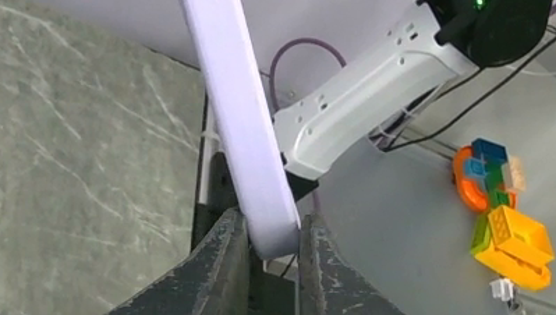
**If you measured from the camera, how much farther would the surface at (172, 152) be than the surface at (427, 42) in mm? Return JSON.**
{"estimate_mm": 236}

**Tell me which of the surface at (363, 127) and the surface at (114, 128) sits nearer to the lens. Return JSON.**
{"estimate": "surface at (363, 127)"}

**What's the distance to the surface at (4, 60) from the camera position in mm? Return JSON.**
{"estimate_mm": 676}

**Is the surface at (167, 137) less than 1400 mm out from the lens? Return JSON.**
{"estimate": true}

**If I drew a straight line from the surface at (4, 60) to the surface at (167, 137), how long would it be in mm? Return JSON.**
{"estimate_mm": 198}

**Not the pixel distance, the real one: how far is the surface at (365, 105) from the surface at (114, 128) in mm? Return JSON.**
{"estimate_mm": 313}

**What distance is the surface at (365, 105) from the camera at in mm? Return JSON.**
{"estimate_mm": 536}

